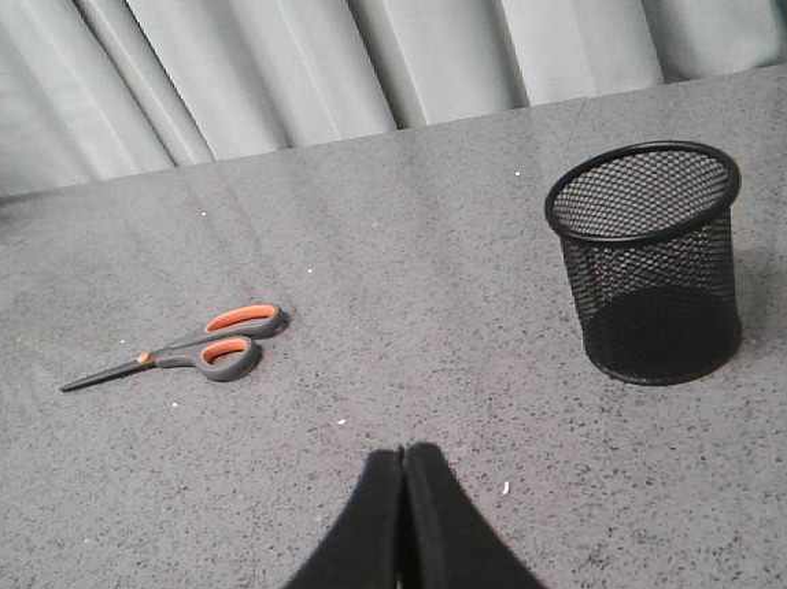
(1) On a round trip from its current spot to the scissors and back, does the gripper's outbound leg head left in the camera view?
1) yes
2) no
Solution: 1
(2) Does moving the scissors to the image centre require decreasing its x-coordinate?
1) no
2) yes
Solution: 1
